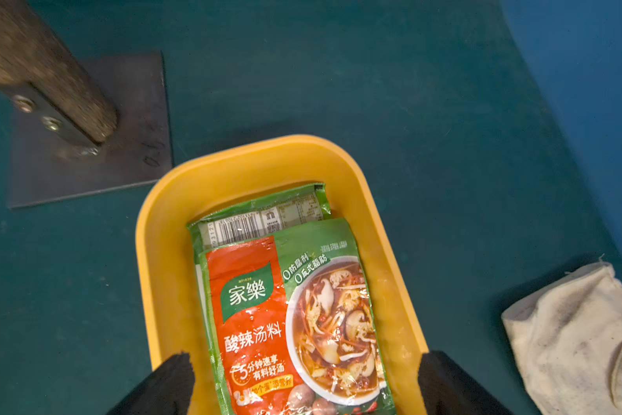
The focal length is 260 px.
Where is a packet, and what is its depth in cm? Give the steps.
Location: (294, 351)
Endpoints: (210, 354), (373, 317)
Span in the image = √((373 − 210)² + (354 − 317)²) = 167 px
True span ≈ 12.6 cm
Depth = focal length × true span ÷ span in the image = 260 × 12.6 ÷ 167 = 19.6 cm
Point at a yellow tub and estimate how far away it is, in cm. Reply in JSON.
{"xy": [216, 180], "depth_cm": 20.6}
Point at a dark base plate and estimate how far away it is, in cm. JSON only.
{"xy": [51, 173], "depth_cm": 24.6}
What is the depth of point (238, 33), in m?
0.303
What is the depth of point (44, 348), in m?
0.210
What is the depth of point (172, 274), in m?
0.195
